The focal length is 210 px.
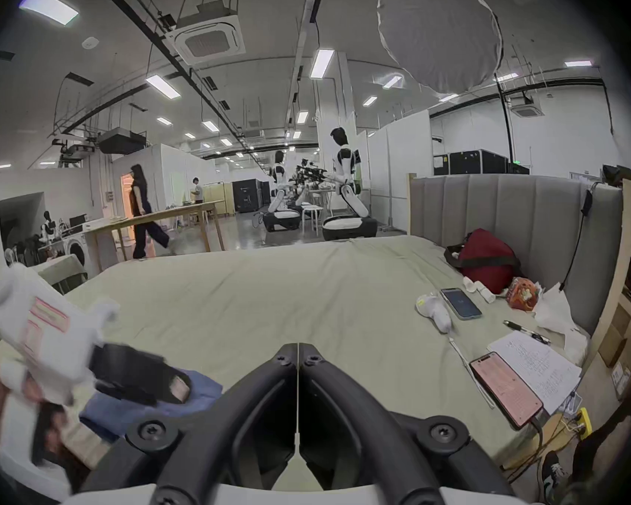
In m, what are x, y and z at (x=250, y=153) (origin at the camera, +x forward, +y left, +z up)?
(6.980, 2.331, 3.648)

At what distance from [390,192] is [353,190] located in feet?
3.515

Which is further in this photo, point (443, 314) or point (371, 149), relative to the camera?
point (371, 149)

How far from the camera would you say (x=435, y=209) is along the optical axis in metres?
0.930

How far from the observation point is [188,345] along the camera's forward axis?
1.212ft

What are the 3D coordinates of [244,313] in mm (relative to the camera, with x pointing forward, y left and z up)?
(506, 180, -156)

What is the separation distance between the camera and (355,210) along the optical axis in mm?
2694

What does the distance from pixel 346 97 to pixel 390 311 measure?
21.776 feet

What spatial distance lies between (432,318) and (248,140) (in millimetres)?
8621

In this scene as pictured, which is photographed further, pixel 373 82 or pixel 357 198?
pixel 373 82

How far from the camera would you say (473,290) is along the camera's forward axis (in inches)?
19.85

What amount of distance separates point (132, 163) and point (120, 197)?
1.307 m

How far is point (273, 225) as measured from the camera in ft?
12.754

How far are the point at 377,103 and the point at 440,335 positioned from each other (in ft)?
28.841

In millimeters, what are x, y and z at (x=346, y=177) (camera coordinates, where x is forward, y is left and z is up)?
(2423, -380, 892)

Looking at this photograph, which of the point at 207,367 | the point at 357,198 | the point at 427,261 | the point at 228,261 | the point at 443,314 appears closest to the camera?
the point at 207,367

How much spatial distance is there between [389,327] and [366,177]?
13.384ft

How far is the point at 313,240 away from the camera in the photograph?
10.516ft

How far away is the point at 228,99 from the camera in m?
6.030

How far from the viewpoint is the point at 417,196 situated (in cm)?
108.8

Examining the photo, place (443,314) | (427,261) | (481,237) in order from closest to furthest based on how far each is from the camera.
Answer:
(443,314), (481,237), (427,261)

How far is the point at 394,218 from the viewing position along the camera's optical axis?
3.325 meters

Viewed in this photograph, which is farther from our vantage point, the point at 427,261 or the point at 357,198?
the point at 357,198
